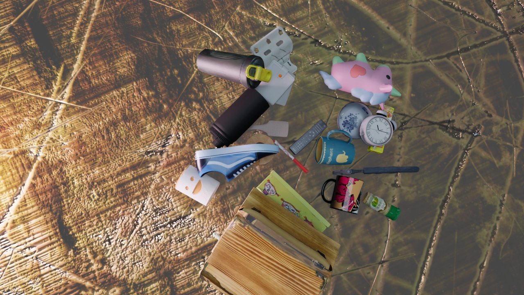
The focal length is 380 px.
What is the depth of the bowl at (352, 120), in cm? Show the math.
Edges: (367, 106), (351, 137)
True span across the line of sight: about 10.7 cm
Span in the image = sqrt((367 - 351)^2 + (137 - 106)^2) = 35 px
Distance = focal length * true span / span in the image = 380 * 10.7 / 35 = 116.2 cm
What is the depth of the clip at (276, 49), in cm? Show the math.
Edges: (265, 35), (293, 73)
True span across the line of sight: about 14.8 cm
Span in the image = sqrt((293 - 265)^2 + (73 - 35)^2) = 47 px
Distance = focal length * true span / span in the image = 380 * 14.8 / 47 = 119.7 cm
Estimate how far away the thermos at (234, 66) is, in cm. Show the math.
Edges: (197, 55), (263, 68)
True span across the line of sight: about 19.6 cm
Span in the image = sqrt((263 - 197)^2 + (68 - 55)^2) = 67 px
Distance = focal length * true span / span in the image = 380 * 19.6 / 67 = 111.2 cm
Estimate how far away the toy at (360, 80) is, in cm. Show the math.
Edges: (331, 67), (401, 95)
True span across the line of sight: about 22.5 cm
Span in the image = sqrt((401 - 331)^2 + (95 - 67)^2) = 75 px
Distance = focal length * true span / span in the image = 380 * 22.5 / 75 = 114.0 cm
